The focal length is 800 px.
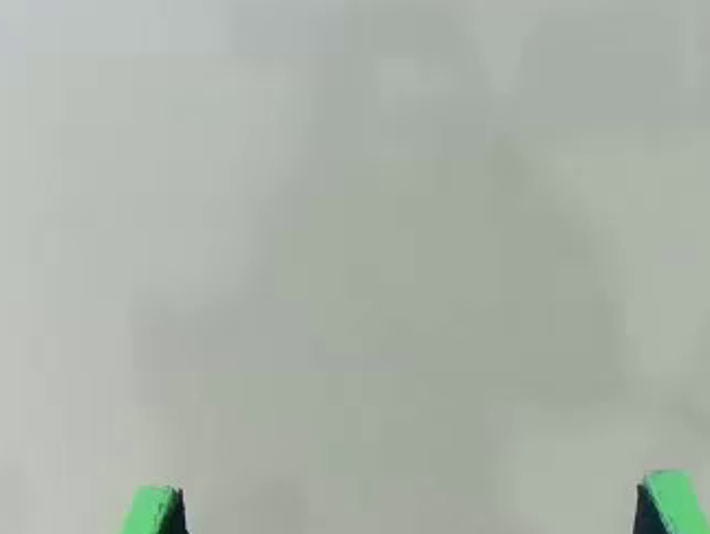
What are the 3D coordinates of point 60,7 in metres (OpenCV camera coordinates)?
(-0.119, -0.104, 0.297)

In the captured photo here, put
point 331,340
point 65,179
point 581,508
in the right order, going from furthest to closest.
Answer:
point 65,179
point 331,340
point 581,508

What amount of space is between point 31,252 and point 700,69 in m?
0.247

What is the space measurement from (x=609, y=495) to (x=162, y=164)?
0.188 m

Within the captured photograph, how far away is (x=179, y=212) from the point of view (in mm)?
274

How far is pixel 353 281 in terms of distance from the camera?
10.23 inches

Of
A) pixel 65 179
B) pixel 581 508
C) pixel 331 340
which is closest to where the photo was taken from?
pixel 581 508

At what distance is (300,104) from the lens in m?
0.272

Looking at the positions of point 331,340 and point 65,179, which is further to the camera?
point 65,179

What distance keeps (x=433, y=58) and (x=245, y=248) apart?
90 millimetres

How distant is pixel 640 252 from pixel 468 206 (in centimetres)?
5.8

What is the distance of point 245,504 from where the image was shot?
256mm

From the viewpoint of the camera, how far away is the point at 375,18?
10.67 inches

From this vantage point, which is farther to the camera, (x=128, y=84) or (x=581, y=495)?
(x=128, y=84)

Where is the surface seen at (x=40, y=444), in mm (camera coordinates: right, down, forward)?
(-115, 64, 273)

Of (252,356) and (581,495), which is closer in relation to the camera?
(581,495)

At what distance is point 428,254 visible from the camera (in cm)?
25.7

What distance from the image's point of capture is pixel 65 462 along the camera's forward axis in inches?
10.62

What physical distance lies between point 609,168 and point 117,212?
0.170m

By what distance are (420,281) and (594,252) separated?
0.186 ft

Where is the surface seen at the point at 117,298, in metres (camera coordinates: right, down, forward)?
(-0.084, 0.011, 0.274)

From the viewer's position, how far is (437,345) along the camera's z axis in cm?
25.2

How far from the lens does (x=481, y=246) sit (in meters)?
0.254
